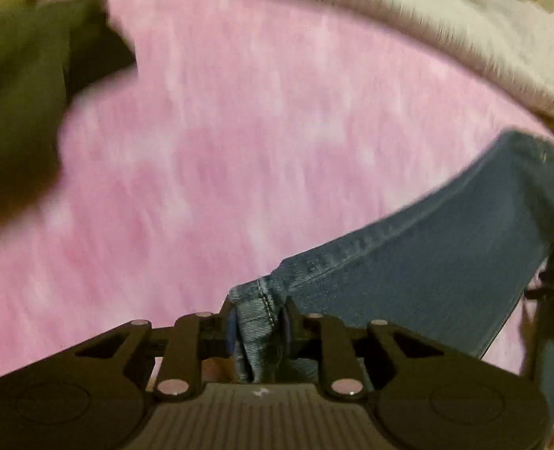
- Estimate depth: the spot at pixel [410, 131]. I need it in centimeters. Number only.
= 37.4
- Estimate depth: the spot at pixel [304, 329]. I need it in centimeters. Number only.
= 10.2
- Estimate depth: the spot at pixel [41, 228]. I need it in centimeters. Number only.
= 21.0
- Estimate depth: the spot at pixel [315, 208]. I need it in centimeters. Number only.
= 27.7
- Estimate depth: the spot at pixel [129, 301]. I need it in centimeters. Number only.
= 20.8
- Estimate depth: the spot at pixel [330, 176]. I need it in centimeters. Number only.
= 30.1
